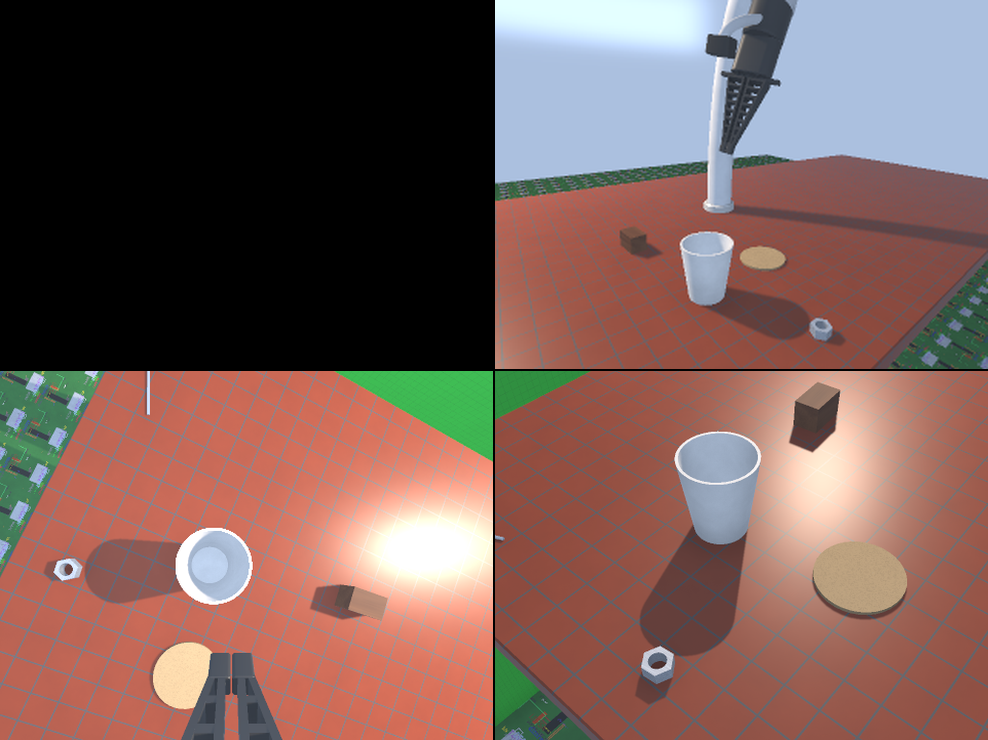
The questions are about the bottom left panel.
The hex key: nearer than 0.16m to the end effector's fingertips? No.
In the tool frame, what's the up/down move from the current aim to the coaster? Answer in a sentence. In the gripper's frame, the coaster sits relative to its pointing line, up or down, at 0.170m down.
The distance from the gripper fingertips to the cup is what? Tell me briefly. Straight-line range from the fingertips to the cup: 0.228m.
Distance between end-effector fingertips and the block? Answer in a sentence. The block lies roughly 0.289m from the fingertips.
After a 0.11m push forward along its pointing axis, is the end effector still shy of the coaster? Yes.
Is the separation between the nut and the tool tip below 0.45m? Yes.
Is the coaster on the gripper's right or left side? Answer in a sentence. Compared with the jaws, the coaster is off to the left.
